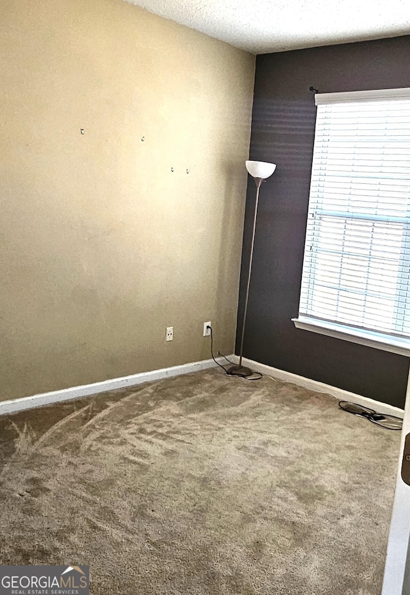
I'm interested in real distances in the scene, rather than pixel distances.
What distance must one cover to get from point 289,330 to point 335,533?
7.03 feet

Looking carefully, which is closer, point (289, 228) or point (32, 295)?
point (32, 295)

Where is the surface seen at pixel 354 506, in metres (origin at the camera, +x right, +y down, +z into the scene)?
(0.72, 1.00, 2.70)

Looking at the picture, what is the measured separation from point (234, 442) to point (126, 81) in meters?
2.38

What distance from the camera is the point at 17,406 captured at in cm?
347

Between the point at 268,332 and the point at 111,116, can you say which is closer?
the point at 111,116

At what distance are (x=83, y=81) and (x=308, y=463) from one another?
2611 millimetres

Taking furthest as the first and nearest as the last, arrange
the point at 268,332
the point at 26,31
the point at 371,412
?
the point at 268,332, the point at 371,412, the point at 26,31

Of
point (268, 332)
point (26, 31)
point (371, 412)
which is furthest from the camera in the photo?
point (268, 332)

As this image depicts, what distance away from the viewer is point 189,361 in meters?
4.53

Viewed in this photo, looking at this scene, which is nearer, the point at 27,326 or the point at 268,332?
the point at 27,326

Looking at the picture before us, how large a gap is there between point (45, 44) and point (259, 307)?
2505mm

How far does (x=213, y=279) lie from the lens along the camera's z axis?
180 inches

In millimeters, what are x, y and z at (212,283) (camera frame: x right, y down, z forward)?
(60, -114, 4574)

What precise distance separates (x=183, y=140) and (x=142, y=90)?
488 mm

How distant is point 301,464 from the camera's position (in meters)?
3.09

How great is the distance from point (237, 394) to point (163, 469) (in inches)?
50.0

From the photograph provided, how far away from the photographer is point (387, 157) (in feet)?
12.5

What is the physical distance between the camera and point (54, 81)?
331cm

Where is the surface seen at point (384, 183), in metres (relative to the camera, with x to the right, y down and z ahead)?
(1.22, -0.78, 3.84)

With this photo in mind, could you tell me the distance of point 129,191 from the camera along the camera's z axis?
3.84m

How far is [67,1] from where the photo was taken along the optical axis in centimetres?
329

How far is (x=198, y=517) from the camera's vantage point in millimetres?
2510
